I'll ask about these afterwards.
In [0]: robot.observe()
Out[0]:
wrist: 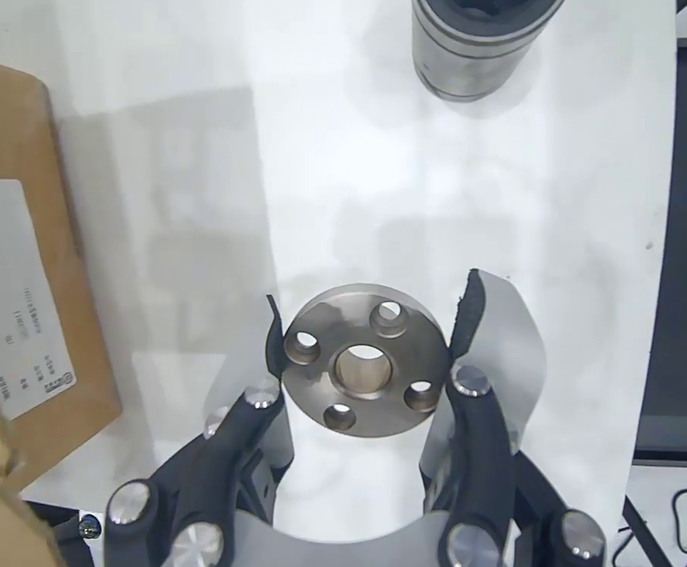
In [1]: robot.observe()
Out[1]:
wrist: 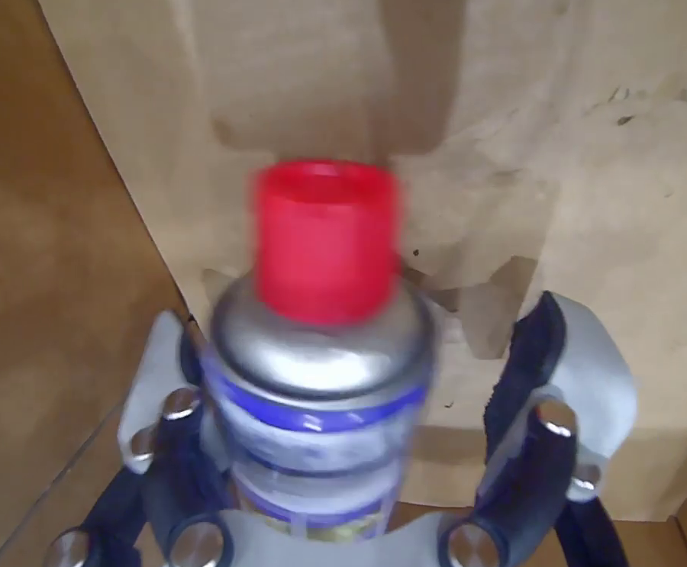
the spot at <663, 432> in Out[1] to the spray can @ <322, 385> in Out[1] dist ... 0.155 m.
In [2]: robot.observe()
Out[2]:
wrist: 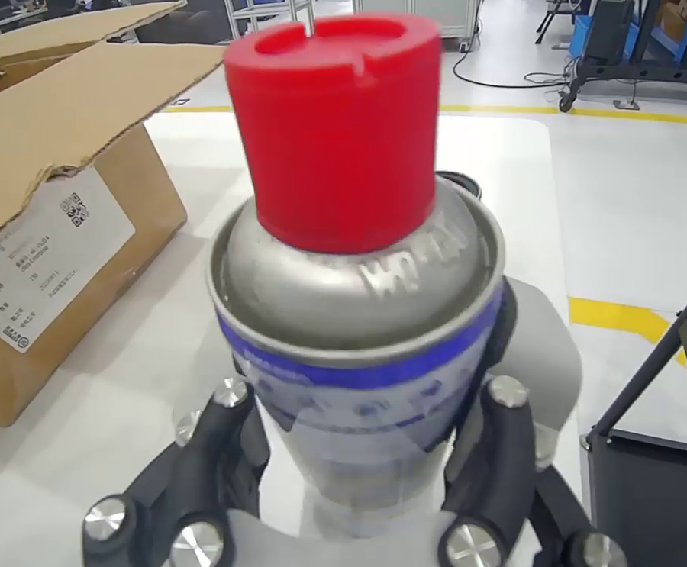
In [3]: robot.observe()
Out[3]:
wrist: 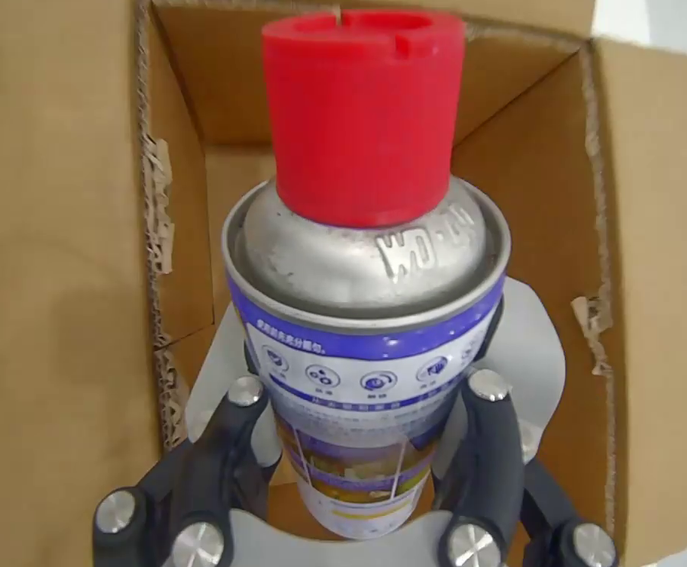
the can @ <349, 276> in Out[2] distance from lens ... 0.065 m.
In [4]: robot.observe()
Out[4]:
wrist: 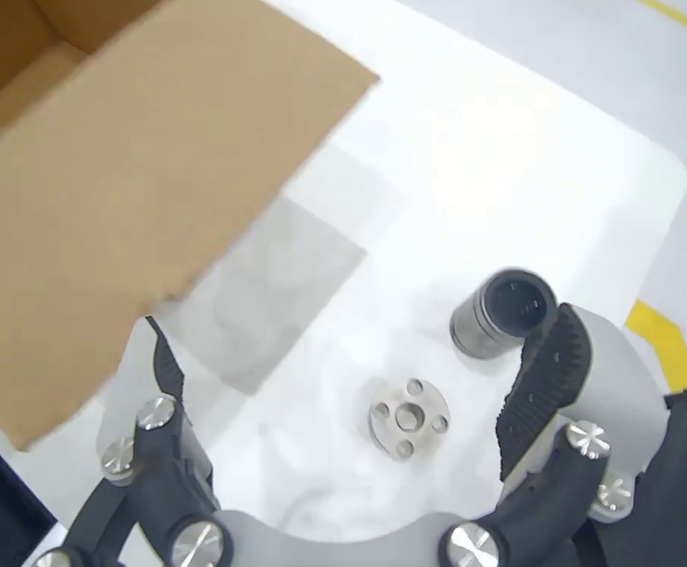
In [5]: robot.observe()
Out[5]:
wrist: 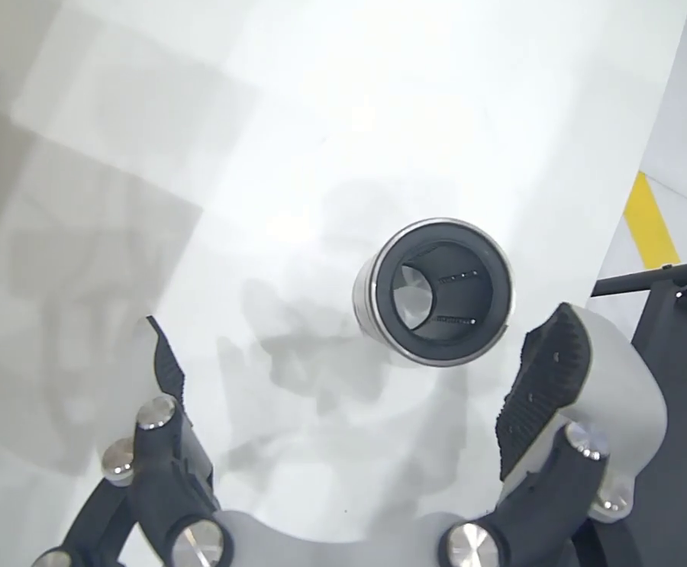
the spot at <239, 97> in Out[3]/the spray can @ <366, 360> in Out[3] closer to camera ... The spray can @ <366, 360> in Out[3].
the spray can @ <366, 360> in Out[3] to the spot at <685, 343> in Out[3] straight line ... 0.233 m.
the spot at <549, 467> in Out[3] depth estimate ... 0.236 m.
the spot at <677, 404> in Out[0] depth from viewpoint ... 0.693 m.
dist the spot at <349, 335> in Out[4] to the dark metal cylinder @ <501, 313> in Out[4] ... 0.118 m.
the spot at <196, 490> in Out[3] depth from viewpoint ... 0.068 m.
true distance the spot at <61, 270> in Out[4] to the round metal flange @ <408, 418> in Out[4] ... 0.230 m.
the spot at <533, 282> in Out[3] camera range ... 0.245 m.
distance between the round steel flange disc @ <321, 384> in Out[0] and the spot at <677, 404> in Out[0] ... 0.944 m.
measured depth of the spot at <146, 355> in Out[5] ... 0.099 m.
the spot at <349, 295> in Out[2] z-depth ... 0.064 m.
